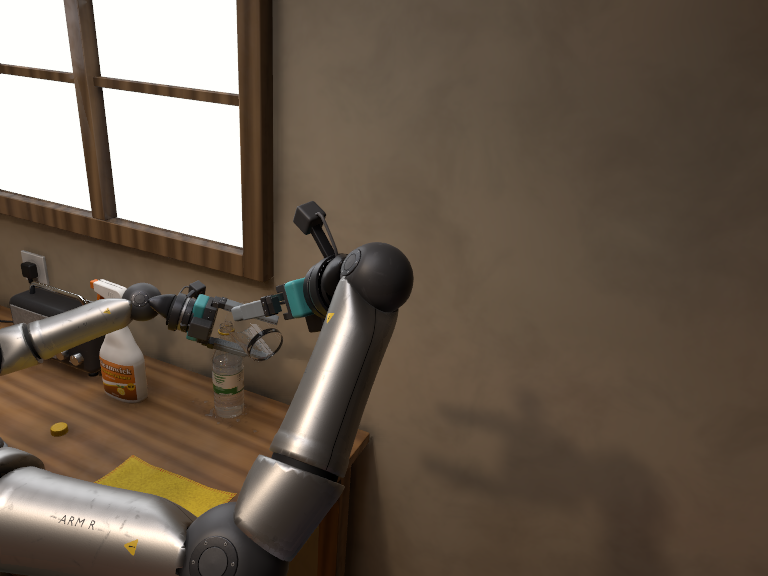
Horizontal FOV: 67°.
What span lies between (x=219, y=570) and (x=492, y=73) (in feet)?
2.552

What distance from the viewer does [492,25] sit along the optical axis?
87.9cm

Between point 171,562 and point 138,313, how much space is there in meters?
0.658

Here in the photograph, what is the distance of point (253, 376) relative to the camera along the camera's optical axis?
1.344 metres

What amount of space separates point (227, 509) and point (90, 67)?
1.082 metres

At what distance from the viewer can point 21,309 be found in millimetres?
1354

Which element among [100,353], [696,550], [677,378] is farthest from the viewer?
[100,353]

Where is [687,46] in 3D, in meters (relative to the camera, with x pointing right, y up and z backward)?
(0.413, 0.329, -0.787)

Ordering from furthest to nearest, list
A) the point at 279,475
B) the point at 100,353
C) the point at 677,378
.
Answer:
the point at 100,353 > the point at 677,378 > the point at 279,475

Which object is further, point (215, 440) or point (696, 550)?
point (215, 440)

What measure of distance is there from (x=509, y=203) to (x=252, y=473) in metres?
0.654

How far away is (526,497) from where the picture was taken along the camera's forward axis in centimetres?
114.5

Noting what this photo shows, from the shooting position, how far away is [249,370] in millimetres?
1343

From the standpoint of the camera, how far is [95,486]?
0.494 metres

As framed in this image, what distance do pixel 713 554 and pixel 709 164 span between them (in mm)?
687

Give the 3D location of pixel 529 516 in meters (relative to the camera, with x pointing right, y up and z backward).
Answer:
(0.291, -0.457, -1.157)

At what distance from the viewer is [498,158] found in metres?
0.943

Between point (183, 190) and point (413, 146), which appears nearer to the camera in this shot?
point (413, 146)

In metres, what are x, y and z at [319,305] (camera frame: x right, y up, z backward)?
(-0.065, -0.018, -0.581)

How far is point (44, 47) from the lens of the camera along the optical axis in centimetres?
126.1

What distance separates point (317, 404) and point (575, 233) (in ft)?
2.002

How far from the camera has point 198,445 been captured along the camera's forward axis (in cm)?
116.4
